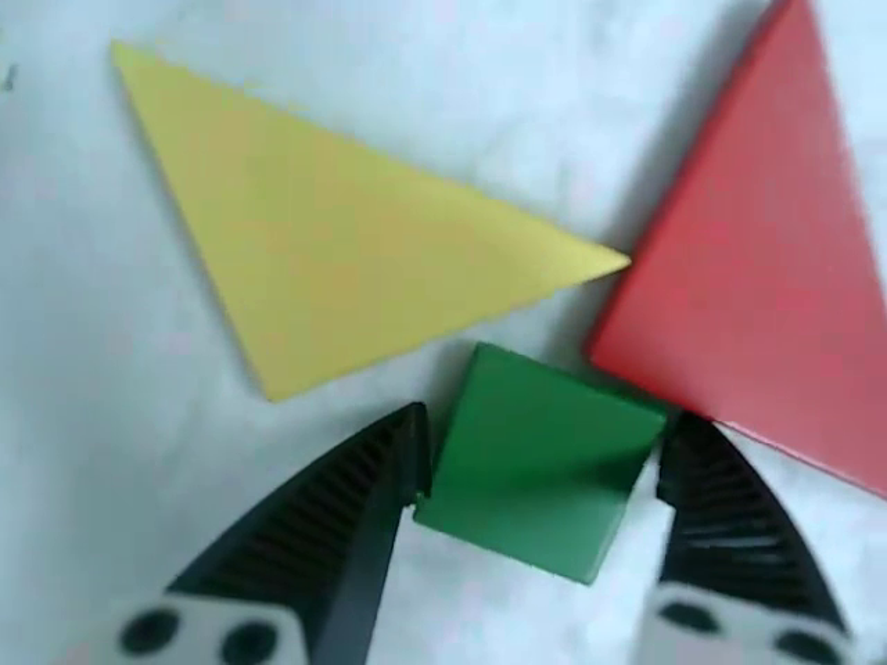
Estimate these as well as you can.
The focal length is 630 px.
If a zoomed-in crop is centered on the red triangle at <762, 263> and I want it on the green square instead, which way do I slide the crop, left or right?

Left

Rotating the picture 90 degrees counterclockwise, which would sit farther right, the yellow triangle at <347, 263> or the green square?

The green square

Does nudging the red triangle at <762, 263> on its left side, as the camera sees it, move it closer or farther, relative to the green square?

Farther

